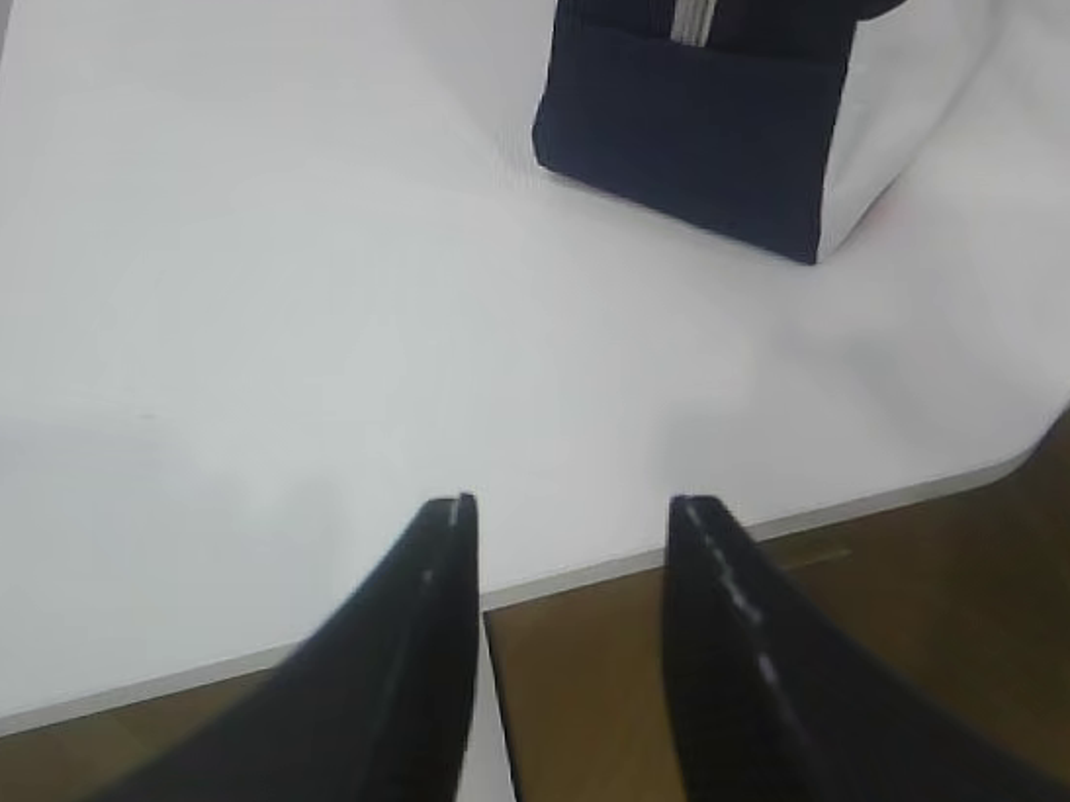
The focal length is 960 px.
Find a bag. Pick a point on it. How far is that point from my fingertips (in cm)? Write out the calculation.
Where the fingertips would meet: at (572, 565), depth ≈ 12.0 cm
Bag: at (769, 36), depth ≈ 32.6 cm
Forward = object depth − fingertip depth = 32.6 − 12.0 = 20.6 cm
Right of the fingertips ≈ 7.1 cm
Down from the fingertips ≈ -12.5 cm
Straight-line distance = √(forward² + right² + down²) = √(20.6² + 7.1² + (-12.5)²) = 25.1 cm
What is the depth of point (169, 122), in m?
0.48
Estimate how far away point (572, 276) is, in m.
0.41
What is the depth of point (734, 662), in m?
0.08
